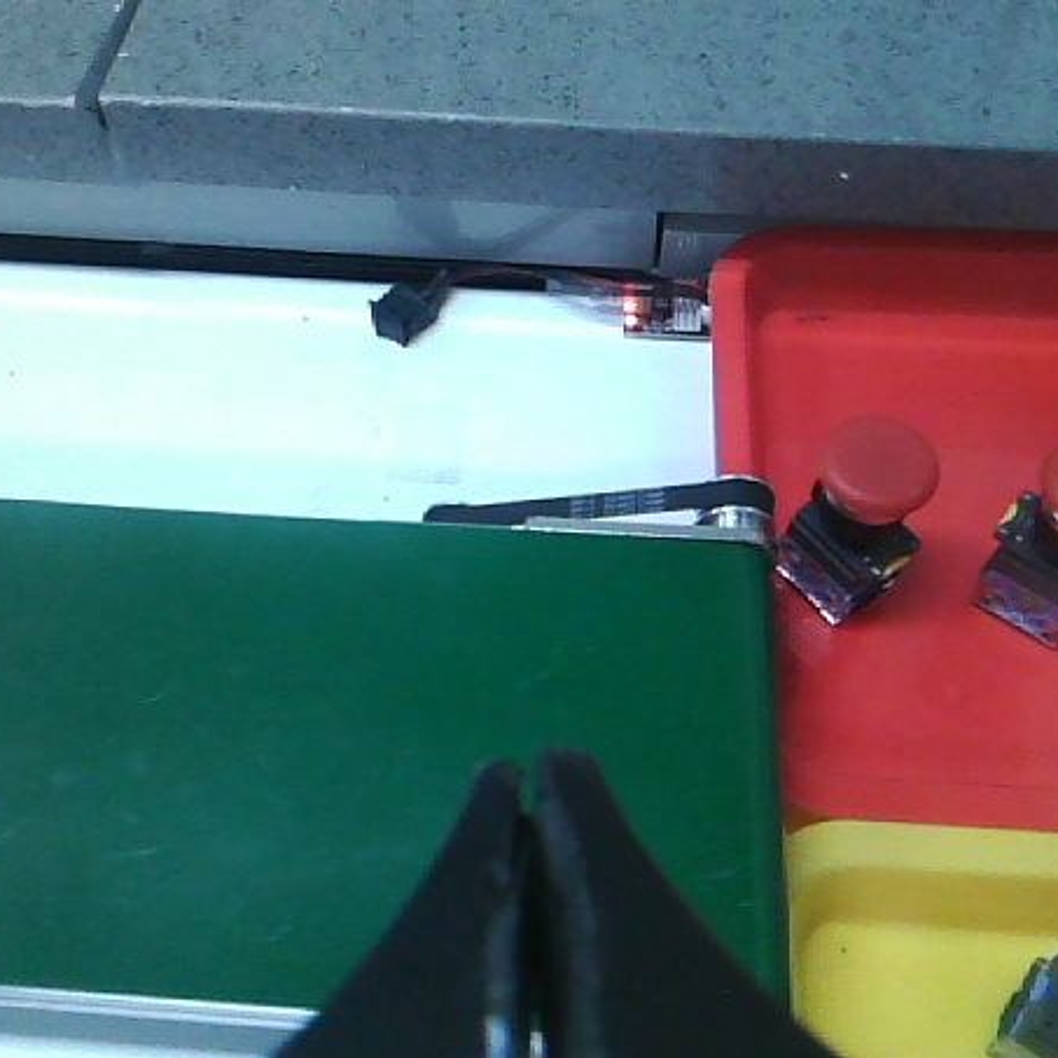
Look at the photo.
* **the red button @ (881, 468) width across:** 3.6 cm
* **real distance the red button @ (881, 468) to the yellow tray @ (921, 923):** 14.3 cm
* **more remote of the red tray @ (1010, 344) and the red button @ (881, 468):** the red tray
